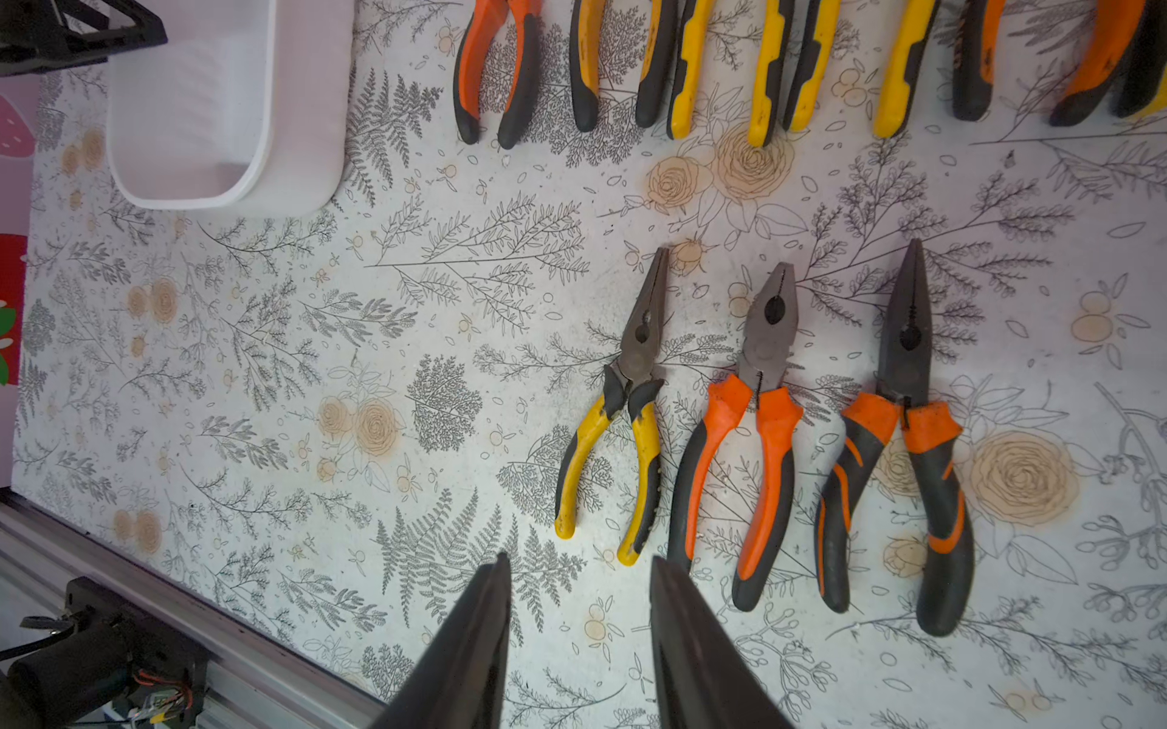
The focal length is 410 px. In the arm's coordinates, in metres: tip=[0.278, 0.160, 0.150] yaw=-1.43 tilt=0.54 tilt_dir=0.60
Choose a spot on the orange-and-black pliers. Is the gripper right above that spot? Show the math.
Orange-and-black pliers: pixel (468, 74)
Spot straight below the gripper: (639, 460)
Error right in the picture ~ -0.108 m
Error up in the picture ~ 0.217 m
Picture right, in the arm's axes = (cos(yaw), sin(yaw)) = (cos(-1.43), sin(-1.43)) = (0.140, -0.990)
Picture up, in the arm's axes = (-sin(yaw), cos(yaw)) = (0.990, 0.140)
Move = error right * picture right + error up * picture up = -0.108 * (0.140, -0.990) + 0.217 * (0.990, 0.140) = (0.200, 0.137) m
New position = tip + move = (0.278, 0.160) + (0.200, 0.137) = (0.478, 0.297) m
Length of the move = sqrt(0.200**2 + 0.137**2) = 0.242 m
Lined up (within 0.02 m)? 0.242 >= 0.02, so no
